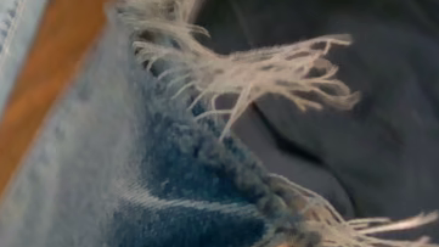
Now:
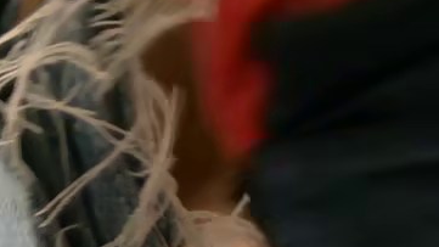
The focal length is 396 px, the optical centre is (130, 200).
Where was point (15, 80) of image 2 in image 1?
out of view
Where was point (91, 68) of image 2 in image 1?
out of view
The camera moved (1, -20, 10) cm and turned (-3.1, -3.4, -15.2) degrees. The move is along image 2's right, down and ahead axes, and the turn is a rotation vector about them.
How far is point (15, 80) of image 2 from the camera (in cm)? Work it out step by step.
Same point in image 1: out of view, so can't triangulate
Estimated depth ≈ 21.3 cm
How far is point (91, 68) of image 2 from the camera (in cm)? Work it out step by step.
Same point in image 1: out of view, so can't triangulate
Estimated depth ≈ 19.5 cm
